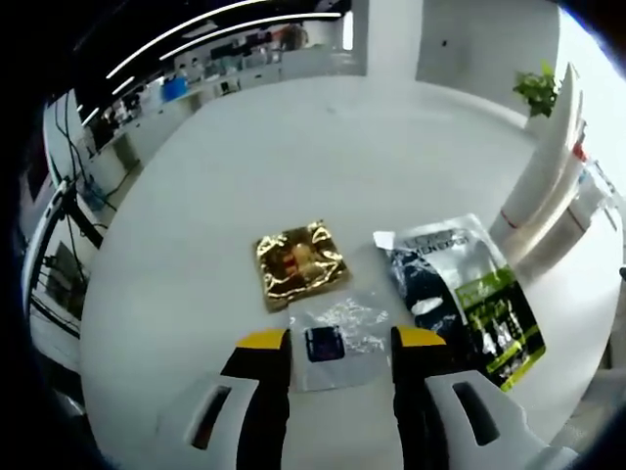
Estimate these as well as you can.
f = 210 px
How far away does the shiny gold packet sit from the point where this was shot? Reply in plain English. As far as I can tell, the shiny gold packet is 155 millimeters from the camera.
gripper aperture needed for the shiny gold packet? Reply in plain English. The estimated width of the shiny gold packet is 61 millimeters.
